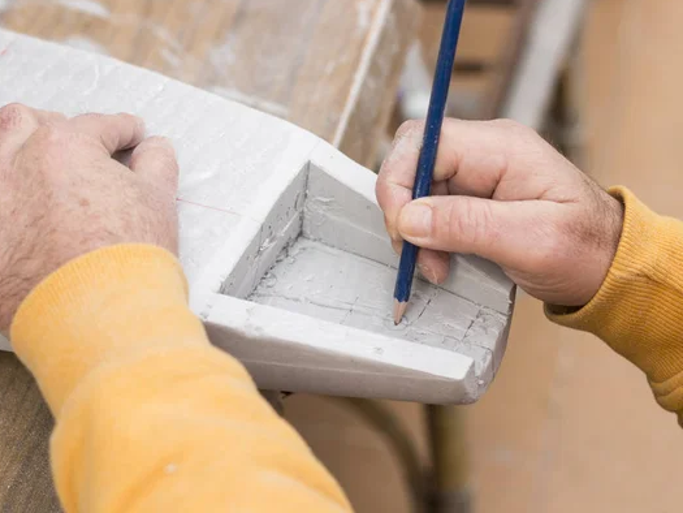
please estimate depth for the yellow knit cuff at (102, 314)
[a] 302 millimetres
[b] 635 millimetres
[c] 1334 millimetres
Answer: b
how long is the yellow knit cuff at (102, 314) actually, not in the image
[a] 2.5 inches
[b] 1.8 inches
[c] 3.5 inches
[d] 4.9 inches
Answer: c
